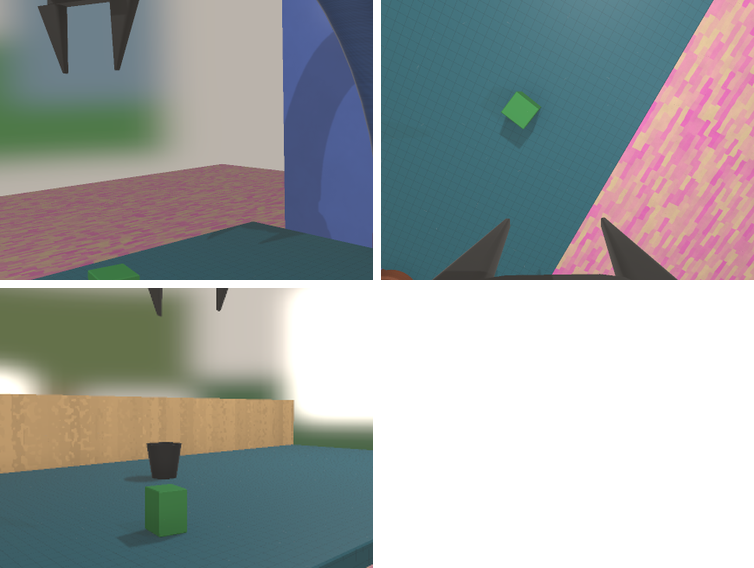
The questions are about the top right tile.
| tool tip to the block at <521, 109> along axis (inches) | 7.8 |
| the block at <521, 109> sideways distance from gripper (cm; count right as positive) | -5.2 |
